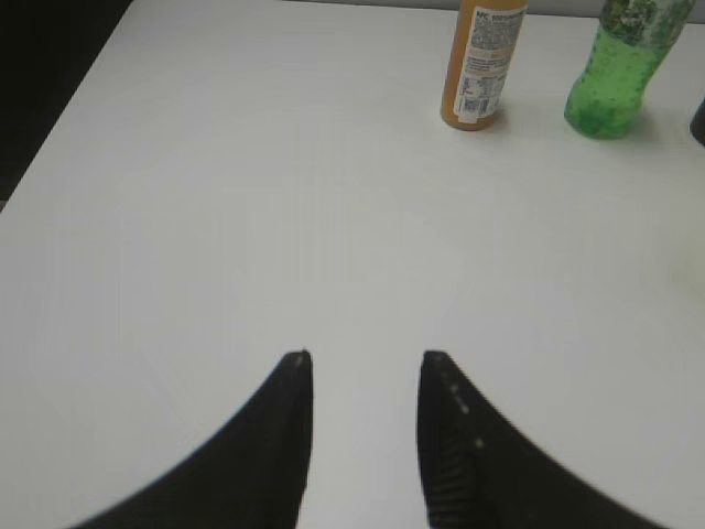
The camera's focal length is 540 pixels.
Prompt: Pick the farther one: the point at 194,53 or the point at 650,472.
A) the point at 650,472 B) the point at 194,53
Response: B

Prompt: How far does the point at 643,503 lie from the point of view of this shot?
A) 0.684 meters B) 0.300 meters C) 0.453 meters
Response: B

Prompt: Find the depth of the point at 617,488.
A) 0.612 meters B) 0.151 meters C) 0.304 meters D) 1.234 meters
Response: C

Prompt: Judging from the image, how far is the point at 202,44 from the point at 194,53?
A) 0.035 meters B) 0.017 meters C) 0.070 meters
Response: B

